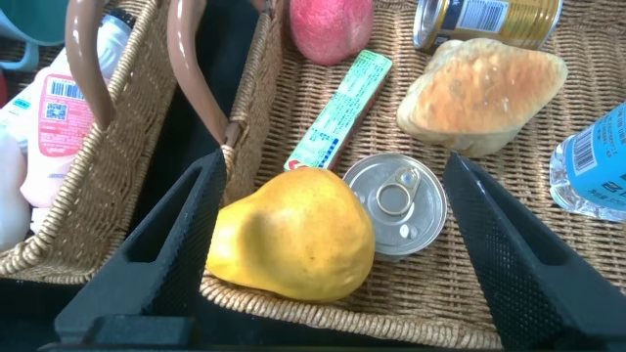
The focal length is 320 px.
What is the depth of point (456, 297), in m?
0.21
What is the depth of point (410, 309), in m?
0.21
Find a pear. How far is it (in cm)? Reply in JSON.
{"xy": [293, 235], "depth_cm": 14.4}
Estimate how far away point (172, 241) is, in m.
0.09
